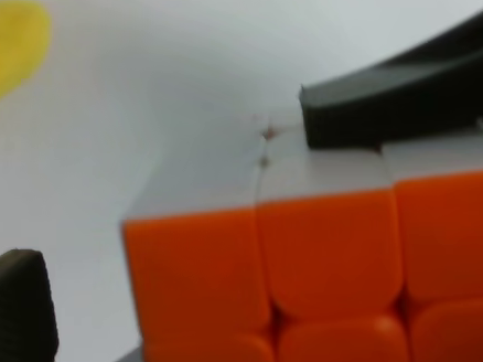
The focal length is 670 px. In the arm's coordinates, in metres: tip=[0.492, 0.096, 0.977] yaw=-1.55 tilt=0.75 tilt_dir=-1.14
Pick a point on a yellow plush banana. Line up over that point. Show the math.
Yellow plush banana: pixel (0, 38)
Where the gripper would land: (327, 289)
Gap right in the image ~ 0.008 m, after correcting for the viewing angle (in raw pixels, the point is left of the landing spot)
Gap up in the image ~ 0.048 m
Image right, in the arm's axes = (cos(yaw), sin(yaw)) = (cos(-1.55), sin(-1.55)) = (0.021, -1.000)
Image up, in the arm's axes = (-sin(yaw), cos(yaw)) = (1.000, 0.021)
Move = gap right * image right + gap up * image up = 0.008 * (0.021, -1.000) + 0.048 * (1.000, 0.021) = (0.048, -0.007) m
Goal = tip + move = (0.492, 0.096) + (0.048, -0.007) = (0.540, 0.089) m
Distance to move = sqrt(0.048**2 + (-0.007)**2) = 0.049 m
Lined up before moving (within 0.02 m)? 0.049 >= 0.02, so no
